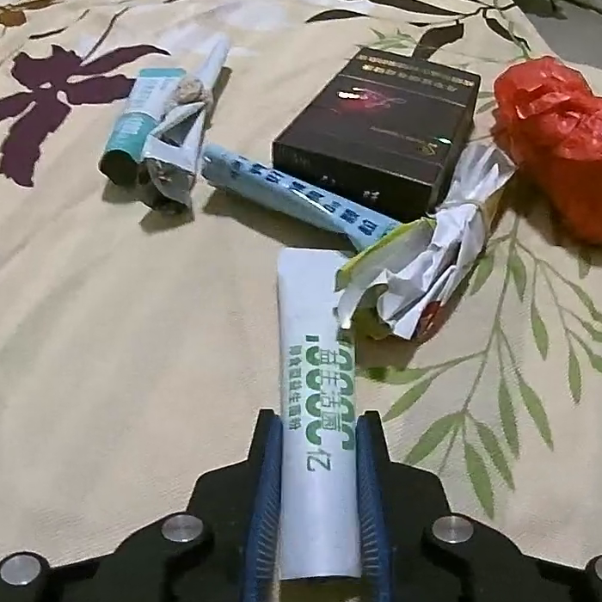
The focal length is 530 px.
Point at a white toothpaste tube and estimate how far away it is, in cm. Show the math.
Location: (317, 396)
Edge pixels: (280, 414), (356, 414)
Apparent size = 356 − 280 = 76 px
True size ≈ 1.7 cm
Depth = focal length × true size / apparent size = 530 × 1.7 / 76 = 11.9 cm
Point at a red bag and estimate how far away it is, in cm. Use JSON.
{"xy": [582, 161], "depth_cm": 15.0}
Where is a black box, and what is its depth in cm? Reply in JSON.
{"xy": [375, 125], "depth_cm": 17.5}
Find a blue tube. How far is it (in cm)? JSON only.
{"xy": [294, 191], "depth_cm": 16.5}
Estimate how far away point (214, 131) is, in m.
0.209
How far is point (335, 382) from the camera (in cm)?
12.5
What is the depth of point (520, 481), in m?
0.119
